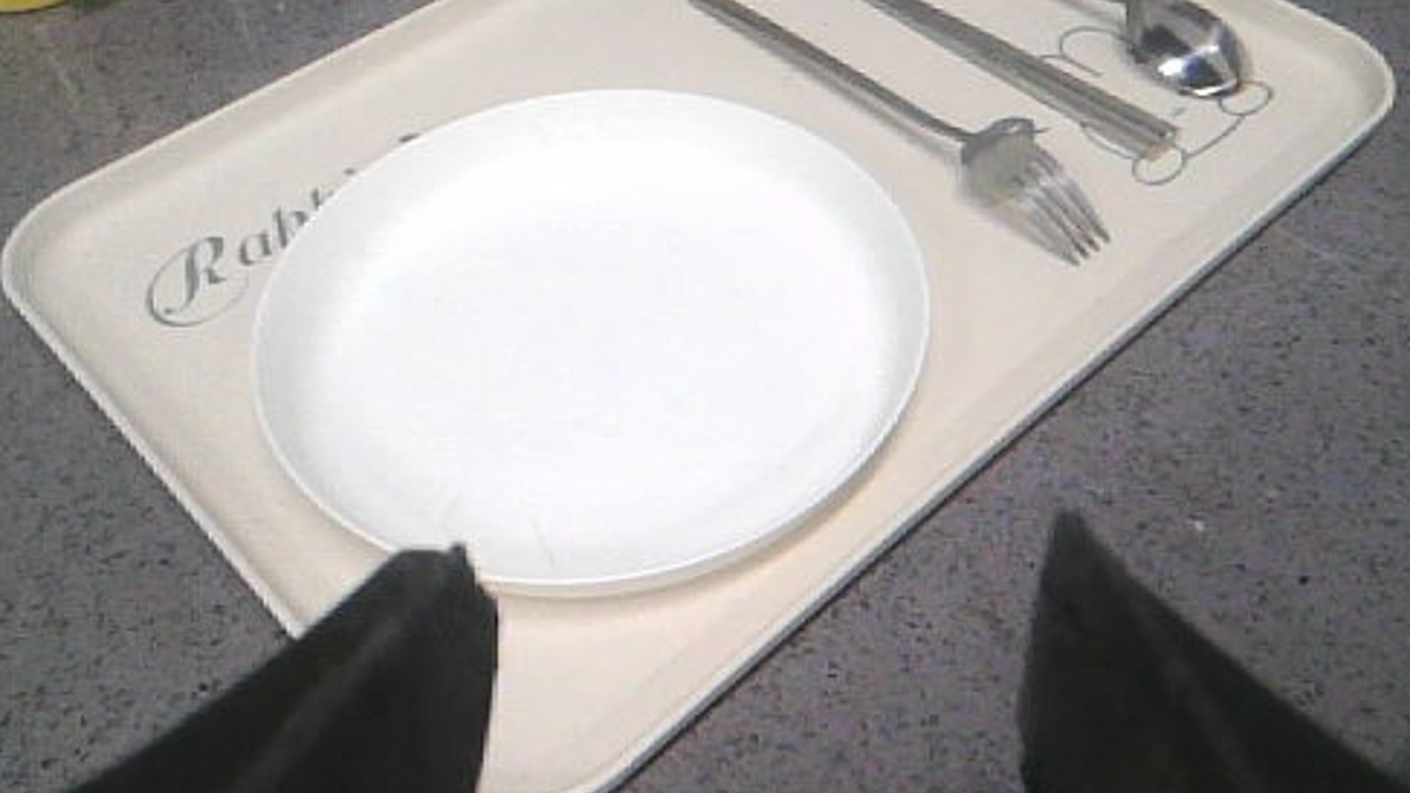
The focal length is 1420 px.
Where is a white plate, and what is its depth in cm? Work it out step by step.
Location: (594, 334)
Opposite edges: (256, 341), (925, 341)
Size in the image = 925 - 256 = 669 px
True size ≈ 18.1 cm
Depth = focal length · true size / size in the image = 1420 · 18.1 / 669 = 38.4 cm
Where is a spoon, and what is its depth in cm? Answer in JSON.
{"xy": [1179, 41], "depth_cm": 48.2}
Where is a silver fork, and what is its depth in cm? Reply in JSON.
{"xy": [1011, 175], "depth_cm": 43.5}
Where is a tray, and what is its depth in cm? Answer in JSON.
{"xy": [137, 267], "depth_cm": 43.0}
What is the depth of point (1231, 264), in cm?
42.3
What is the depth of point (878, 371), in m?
0.39
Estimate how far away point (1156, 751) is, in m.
0.10
